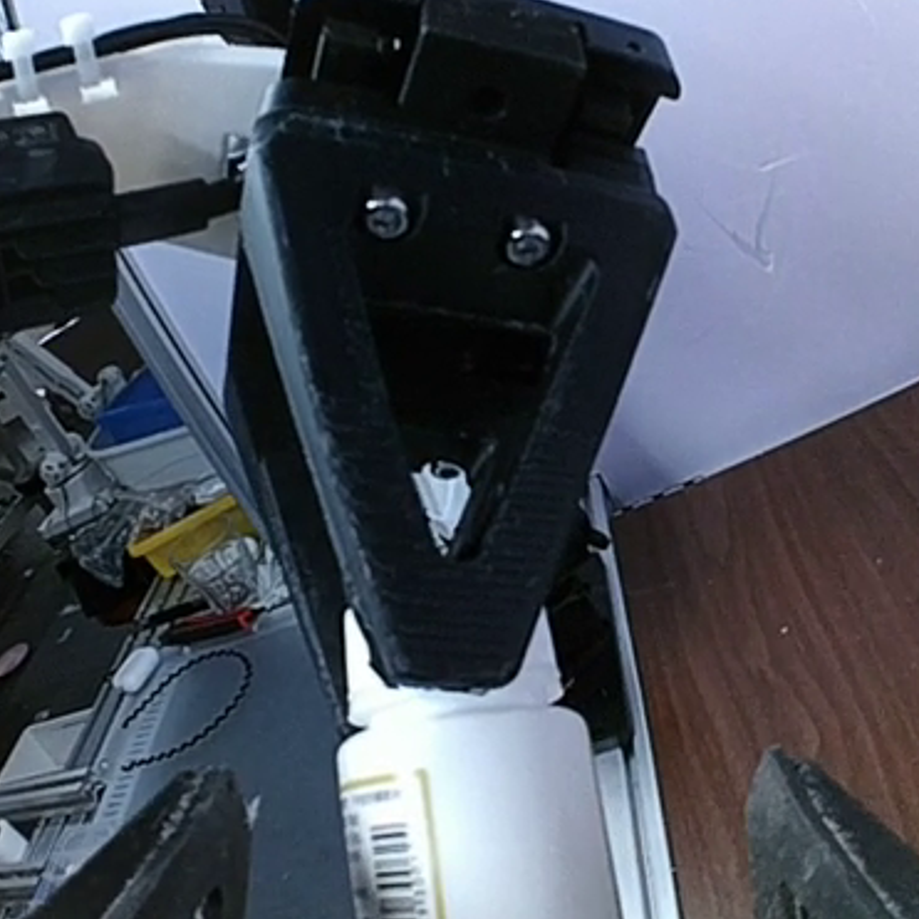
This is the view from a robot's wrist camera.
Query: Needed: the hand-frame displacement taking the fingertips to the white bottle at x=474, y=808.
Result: Left 3 millimeters / up 8 millimeters / back 5 millimeters
